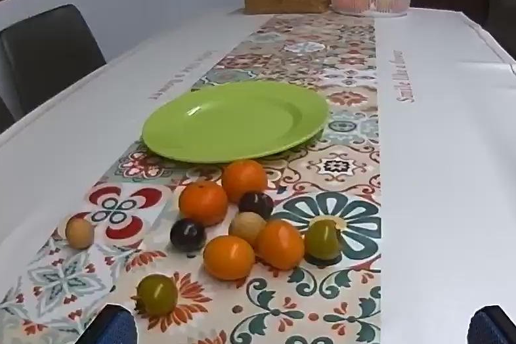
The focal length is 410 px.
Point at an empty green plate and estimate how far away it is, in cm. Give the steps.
Location: (235, 119)
Edge pixels: (140, 137), (329, 105)
Apparent span = √((329 − 140)² + (137 − 105)²) = 192 px
Real span ≈ 22.1 cm
Depth = focal length × real span / apparent span = 410 × 22.1 / 192 = 47.2 cm
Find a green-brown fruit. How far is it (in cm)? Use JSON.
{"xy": [157, 293], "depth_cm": 23.9}
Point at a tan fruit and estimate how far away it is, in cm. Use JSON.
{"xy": [79, 232], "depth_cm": 29.4}
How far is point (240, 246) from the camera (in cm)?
26.8
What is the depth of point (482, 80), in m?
0.608
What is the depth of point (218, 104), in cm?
51.7
